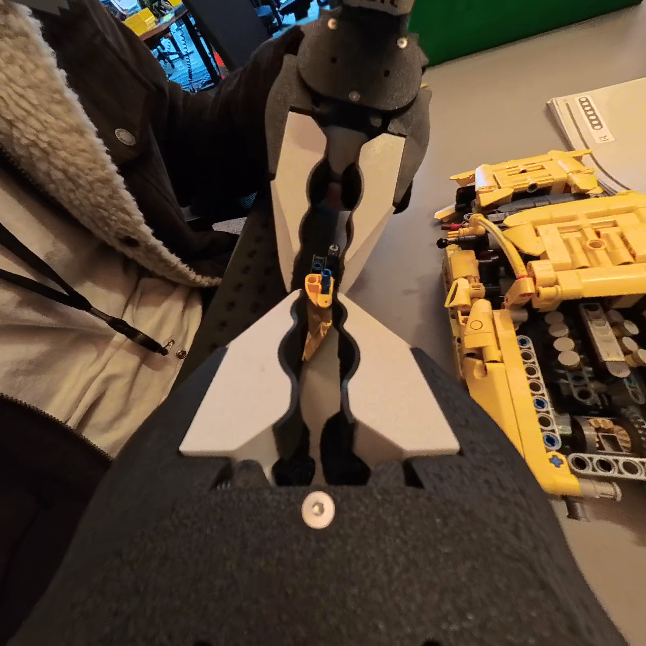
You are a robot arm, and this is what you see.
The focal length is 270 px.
the spot at pixel [192, 223] observed depth	391 mm.
camera-to-yellow lego model at [545, 279] distance	132 mm.
true distance the yellow lego model at [545, 279] to the spot at pixel [582, 20]	507 mm.
true distance the spot at pixel [9, 154] to the spot at pixel [525, 52]	578 mm.
distance between the spot at pixel [101, 39] and the spot at pixel [18, 229]	164 mm.
